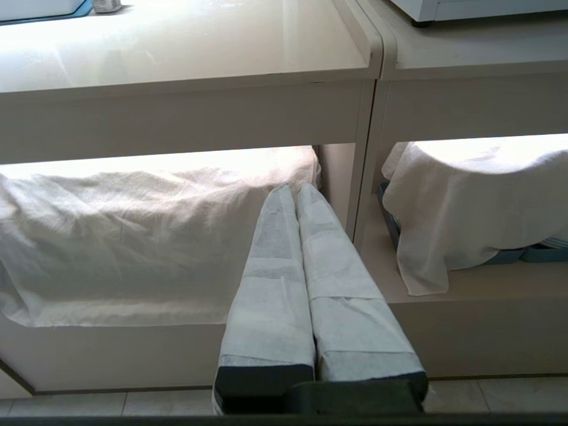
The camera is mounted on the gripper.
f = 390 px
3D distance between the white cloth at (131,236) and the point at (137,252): 36mm
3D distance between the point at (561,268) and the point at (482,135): 522mm
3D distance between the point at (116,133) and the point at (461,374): 1057mm
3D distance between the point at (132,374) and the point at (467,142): 966mm
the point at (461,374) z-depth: 1071mm
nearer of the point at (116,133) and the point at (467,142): the point at (116,133)
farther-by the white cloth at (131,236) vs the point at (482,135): 234mm
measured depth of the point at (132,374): 987mm
